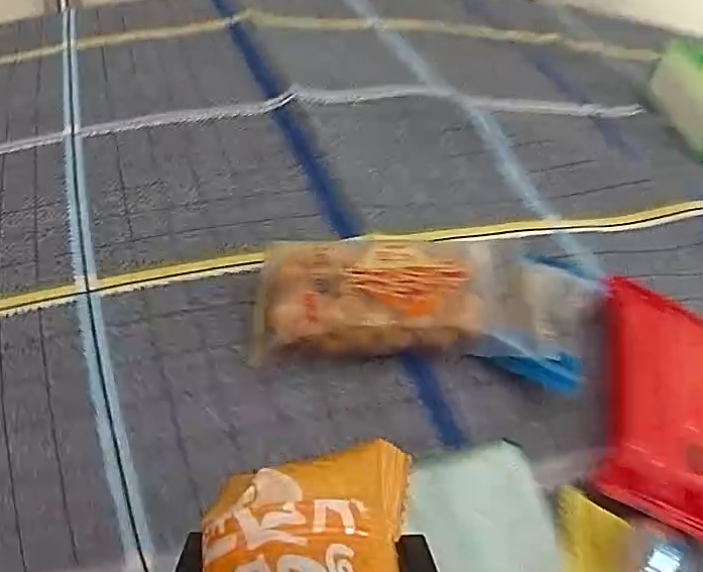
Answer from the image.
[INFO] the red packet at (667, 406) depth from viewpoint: 20.3 centimetres
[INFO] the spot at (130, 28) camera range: 36.6 centimetres
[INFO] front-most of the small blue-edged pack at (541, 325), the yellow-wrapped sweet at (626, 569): the yellow-wrapped sweet
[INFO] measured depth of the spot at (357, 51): 37.0 centimetres
